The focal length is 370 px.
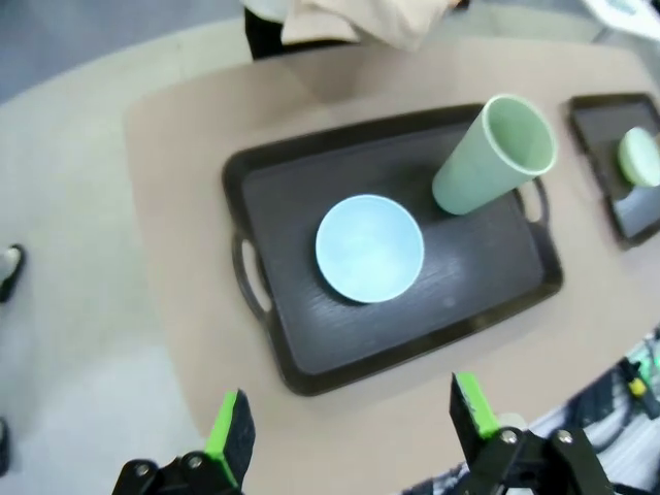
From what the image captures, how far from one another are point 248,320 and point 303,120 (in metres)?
0.261

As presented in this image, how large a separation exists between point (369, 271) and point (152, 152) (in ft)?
0.965

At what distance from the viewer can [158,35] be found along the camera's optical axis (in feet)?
4.409

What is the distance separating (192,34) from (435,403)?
5.440 ft

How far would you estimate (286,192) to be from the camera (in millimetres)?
441

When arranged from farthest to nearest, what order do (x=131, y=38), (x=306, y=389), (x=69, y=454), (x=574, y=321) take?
(x=131, y=38) → (x=69, y=454) → (x=574, y=321) → (x=306, y=389)

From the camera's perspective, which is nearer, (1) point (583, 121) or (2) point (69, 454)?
(1) point (583, 121)

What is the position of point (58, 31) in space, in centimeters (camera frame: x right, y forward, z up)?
(-127.2, 123.0, 107.3)

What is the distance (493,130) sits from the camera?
0.369 m

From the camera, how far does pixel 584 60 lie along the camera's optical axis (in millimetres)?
662

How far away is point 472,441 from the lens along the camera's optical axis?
10.1cm

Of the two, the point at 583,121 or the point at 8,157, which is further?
the point at 8,157

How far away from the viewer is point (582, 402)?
0.646 m

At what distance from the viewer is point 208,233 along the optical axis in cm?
40.9

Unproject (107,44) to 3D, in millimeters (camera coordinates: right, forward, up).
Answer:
(-960, 1283, 935)

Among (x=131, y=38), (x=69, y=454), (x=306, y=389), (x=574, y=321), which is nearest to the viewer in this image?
(x=306, y=389)

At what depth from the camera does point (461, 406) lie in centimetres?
11.6

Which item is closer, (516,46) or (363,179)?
(363,179)

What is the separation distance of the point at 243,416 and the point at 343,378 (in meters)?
0.293

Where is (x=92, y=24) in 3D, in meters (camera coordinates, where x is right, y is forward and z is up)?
(-1.090, 1.280, 1.089)

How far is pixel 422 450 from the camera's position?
0.417 m

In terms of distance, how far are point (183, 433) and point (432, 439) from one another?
908mm

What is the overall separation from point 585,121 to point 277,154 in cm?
58.6
